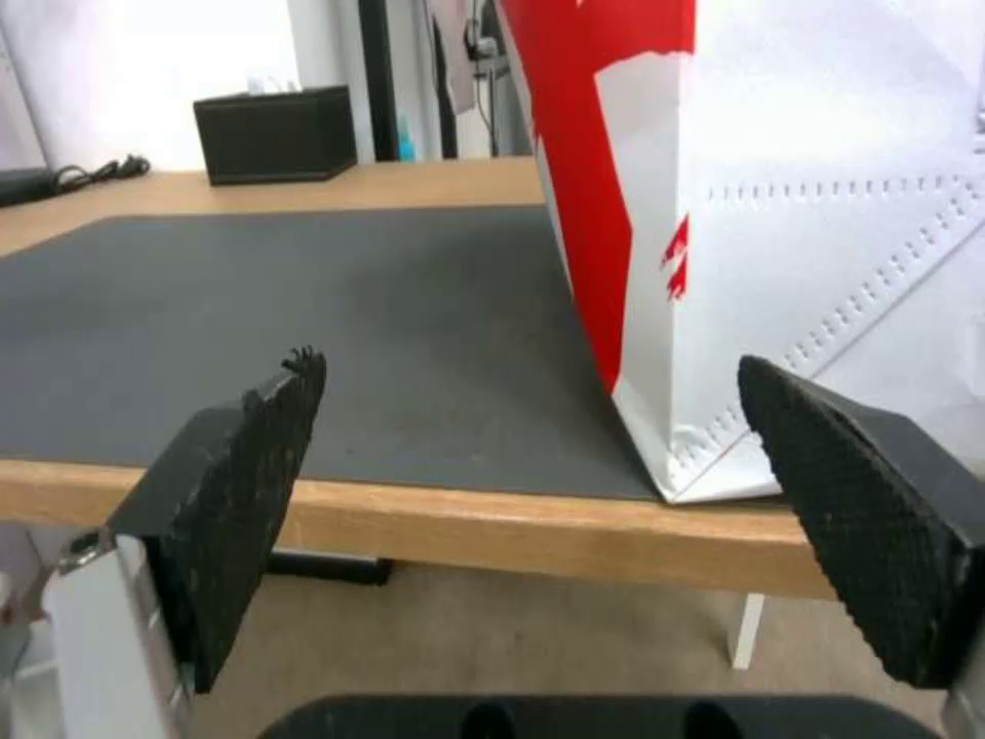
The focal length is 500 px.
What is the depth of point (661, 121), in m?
0.208
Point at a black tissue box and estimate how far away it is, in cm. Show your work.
Location: (282, 137)
Endpoints: (202, 143), (353, 131)
Size in the image = sqrt((353 - 202)^2 + (143 - 131)^2) = 151 px
Real size ≈ 22.9 cm
Depth = focal length * real size / size in the image = 500 * 22.9 / 151 = 75.8 cm
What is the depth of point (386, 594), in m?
1.206
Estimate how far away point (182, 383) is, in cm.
34.1
